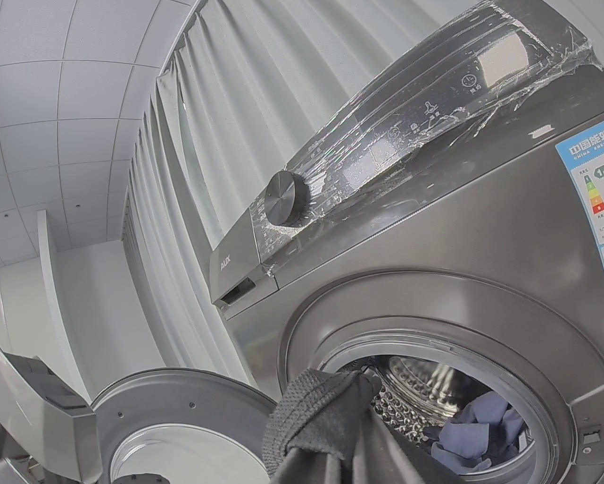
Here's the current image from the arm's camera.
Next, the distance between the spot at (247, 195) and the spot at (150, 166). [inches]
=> 50.8 in
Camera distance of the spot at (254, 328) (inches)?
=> 14.9 in
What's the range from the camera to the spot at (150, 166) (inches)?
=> 74.7 in
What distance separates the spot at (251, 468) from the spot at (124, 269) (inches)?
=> 168.3 in
